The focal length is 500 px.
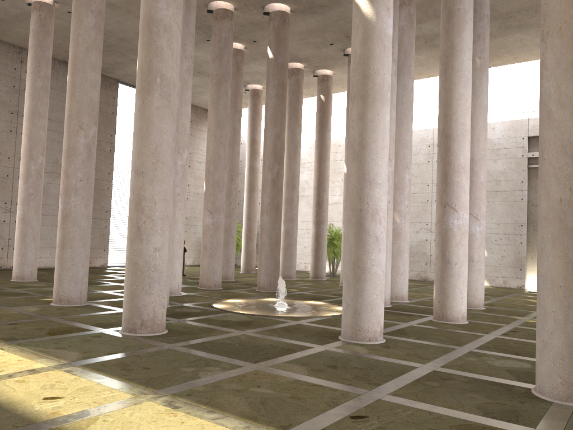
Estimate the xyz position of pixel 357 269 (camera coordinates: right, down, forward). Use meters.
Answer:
(1.32, 1.01, 9.26)

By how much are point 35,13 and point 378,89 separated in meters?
15.0

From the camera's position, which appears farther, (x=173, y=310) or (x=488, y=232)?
(x=488, y=232)

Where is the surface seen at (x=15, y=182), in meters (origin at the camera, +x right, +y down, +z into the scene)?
(-12.76, -1.51, 23.35)

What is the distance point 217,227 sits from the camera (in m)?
17.9

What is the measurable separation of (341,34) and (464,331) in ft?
46.2

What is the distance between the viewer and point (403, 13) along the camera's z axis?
16776mm

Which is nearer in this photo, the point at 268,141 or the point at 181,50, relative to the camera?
the point at 181,50

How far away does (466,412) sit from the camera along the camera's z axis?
549 cm

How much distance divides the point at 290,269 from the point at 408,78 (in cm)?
1079

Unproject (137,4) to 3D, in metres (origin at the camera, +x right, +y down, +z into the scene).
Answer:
(-5.63, -7.93, 18.73)

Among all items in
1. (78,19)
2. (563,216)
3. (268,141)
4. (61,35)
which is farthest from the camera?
(61,35)

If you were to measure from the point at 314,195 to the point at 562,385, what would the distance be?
19.2 meters

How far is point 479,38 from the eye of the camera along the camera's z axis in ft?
51.1

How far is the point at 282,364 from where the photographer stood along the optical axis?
7328 mm

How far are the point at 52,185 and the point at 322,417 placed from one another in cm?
2335

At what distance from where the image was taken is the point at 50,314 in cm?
1083

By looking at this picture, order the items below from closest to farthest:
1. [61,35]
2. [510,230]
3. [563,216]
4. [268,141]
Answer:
1. [563,216]
2. [268,141]
3. [61,35]
4. [510,230]

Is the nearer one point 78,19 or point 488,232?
point 78,19

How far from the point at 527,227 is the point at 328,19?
44.8ft

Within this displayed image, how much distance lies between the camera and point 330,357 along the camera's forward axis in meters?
7.89

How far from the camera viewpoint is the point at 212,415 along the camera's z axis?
5072mm

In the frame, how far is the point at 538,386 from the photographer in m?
6.31
